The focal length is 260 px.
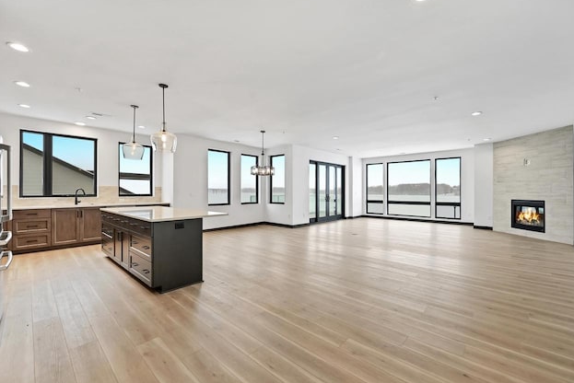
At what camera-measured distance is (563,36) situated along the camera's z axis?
254cm

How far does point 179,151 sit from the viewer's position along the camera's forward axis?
24.0 ft

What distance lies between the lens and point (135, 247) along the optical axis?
3649 millimetres

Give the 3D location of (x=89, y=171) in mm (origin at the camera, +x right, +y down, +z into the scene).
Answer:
(-4790, -481, 6390)

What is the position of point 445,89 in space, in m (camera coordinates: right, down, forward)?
(2.36, -1.52, 3.90)

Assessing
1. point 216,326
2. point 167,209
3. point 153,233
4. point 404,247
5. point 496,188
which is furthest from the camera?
point 496,188

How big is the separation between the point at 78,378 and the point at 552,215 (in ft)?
30.3

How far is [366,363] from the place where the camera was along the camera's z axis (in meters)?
1.95

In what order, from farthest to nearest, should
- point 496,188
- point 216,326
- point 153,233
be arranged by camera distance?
point 496,188 > point 153,233 > point 216,326

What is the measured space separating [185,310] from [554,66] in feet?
16.8

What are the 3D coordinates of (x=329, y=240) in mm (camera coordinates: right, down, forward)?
(1064, 1236, 6590)

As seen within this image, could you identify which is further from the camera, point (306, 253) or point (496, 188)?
point (496, 188)

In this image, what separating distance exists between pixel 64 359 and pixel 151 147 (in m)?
6.28

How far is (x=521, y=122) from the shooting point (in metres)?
5.85

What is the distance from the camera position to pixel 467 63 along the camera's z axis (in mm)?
3096

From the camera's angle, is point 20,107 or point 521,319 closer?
point 521,319

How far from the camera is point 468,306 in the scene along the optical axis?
113 inches

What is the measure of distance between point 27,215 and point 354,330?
6.33m

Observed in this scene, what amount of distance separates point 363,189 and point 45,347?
11664mm

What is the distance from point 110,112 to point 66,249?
2.96 m

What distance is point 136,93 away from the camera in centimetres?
409

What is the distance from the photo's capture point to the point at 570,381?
176cm

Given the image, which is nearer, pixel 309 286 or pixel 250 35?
pixel 250 35
